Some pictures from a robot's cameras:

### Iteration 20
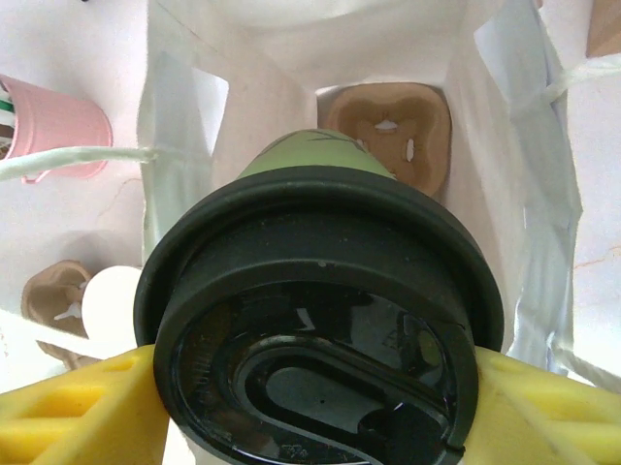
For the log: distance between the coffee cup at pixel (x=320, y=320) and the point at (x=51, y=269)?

~45 cm

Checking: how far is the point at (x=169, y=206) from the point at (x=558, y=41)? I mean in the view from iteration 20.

Best guess: 36 cm.


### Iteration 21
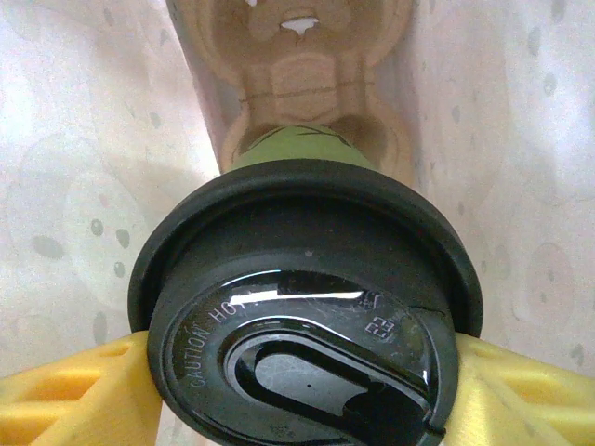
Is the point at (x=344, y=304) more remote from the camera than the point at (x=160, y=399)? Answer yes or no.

No.


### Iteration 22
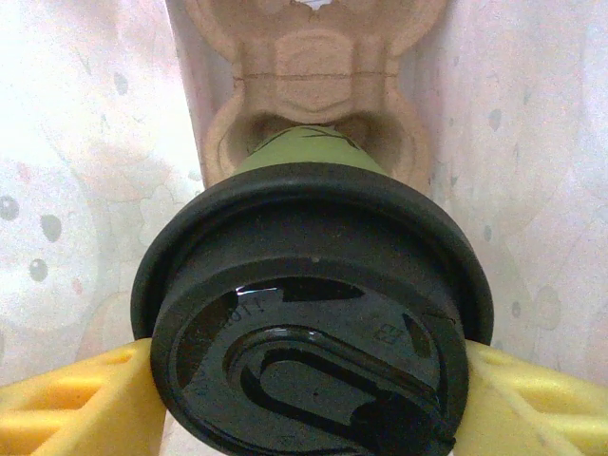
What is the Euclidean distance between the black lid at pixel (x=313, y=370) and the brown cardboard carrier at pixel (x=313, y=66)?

Just about 13 cm.


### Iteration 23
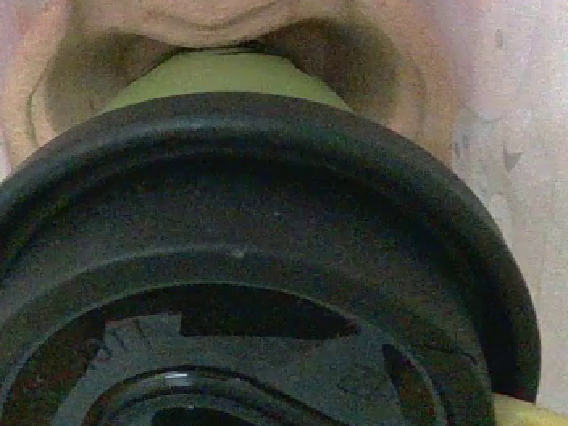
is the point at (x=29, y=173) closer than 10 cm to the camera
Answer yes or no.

Yes.


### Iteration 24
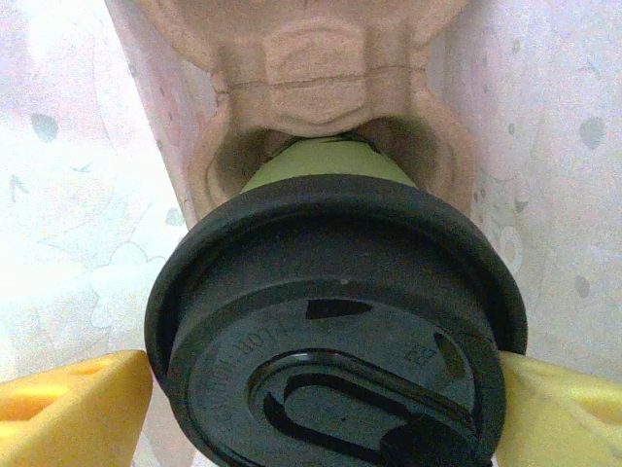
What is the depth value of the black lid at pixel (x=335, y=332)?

About 8 cm from the camera.

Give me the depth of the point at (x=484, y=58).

Close to 16 cm.

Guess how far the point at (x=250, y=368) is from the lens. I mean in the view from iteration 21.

Its depth is about 8 cm.

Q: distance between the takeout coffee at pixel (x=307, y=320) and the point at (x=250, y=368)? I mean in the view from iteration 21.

Somewhere around 2 cm.


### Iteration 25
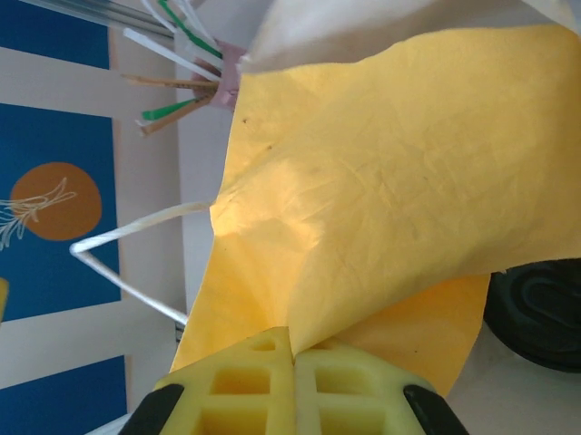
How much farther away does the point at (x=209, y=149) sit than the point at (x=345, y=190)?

It's 64 cm deeper.

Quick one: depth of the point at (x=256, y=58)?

Close to 18 cm.

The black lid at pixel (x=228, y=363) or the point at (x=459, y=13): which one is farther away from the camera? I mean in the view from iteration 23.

The point at (x=459, y=13) is further.

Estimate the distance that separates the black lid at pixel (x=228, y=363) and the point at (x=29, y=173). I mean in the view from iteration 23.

Close to 3 cm.

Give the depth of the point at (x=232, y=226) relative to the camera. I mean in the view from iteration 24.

Somewhere near 8 cm.

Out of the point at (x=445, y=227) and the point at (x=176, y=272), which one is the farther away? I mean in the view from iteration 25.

Farther: the point at (x=176, y=272)

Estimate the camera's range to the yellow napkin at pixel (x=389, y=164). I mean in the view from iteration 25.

Close to 10 cm.

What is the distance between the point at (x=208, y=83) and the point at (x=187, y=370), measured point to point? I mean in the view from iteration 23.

The distance is about 6 cm.

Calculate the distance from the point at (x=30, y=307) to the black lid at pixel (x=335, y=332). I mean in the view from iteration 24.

About 26 cm.

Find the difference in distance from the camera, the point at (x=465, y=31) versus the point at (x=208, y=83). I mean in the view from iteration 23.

I'd say 6 cm.

